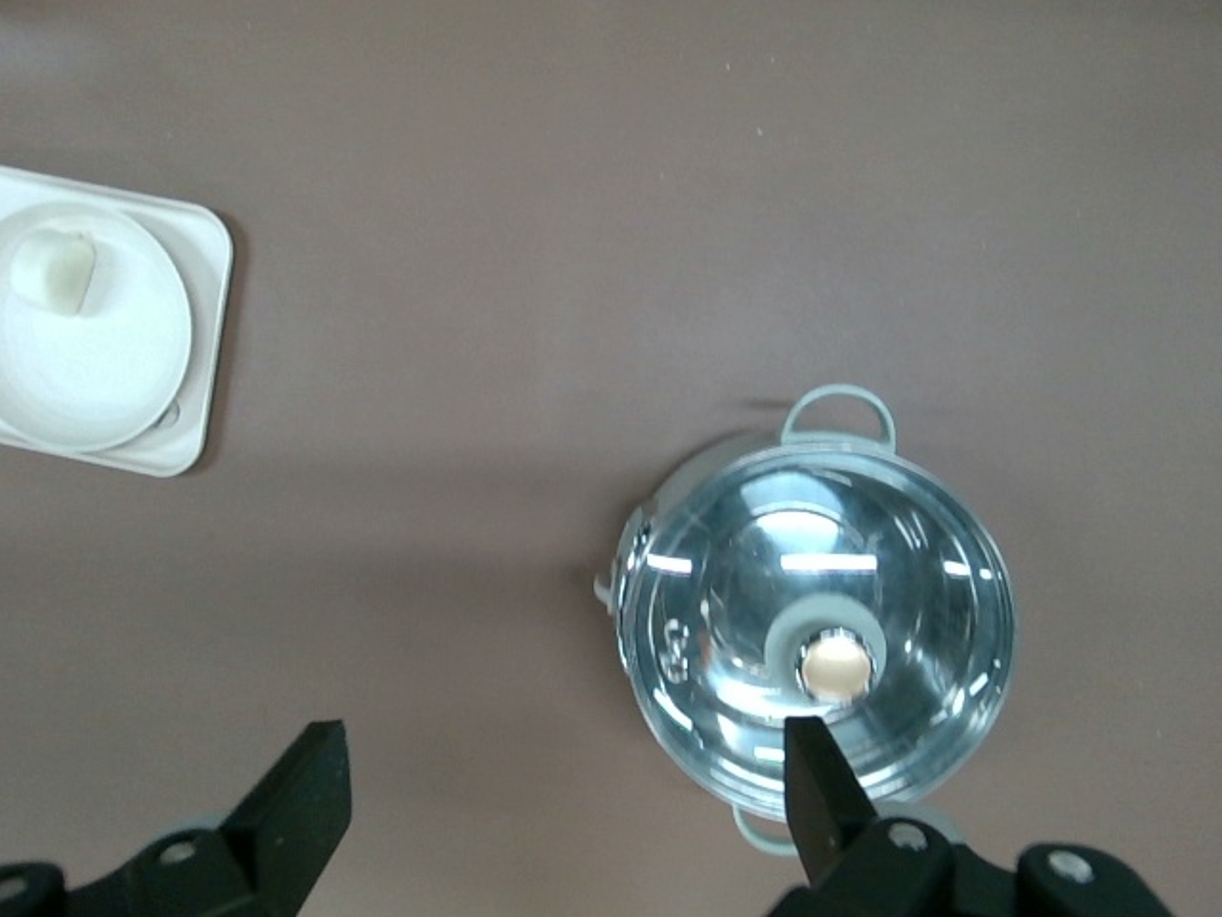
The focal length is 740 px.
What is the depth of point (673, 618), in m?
0.502
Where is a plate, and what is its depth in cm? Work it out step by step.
Pixel: (90, 377)
Edge pixels: (96, 207), (96, 449)
Span in pixels = 449 - 207 = 242 px
Actual span ~ 19.8 cm
Distance from the camera = focal length * actual span / span in pixels = 740 * 19.8 / 242 = 60.5 cm
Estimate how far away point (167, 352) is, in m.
0.602
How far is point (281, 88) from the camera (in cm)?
58.4
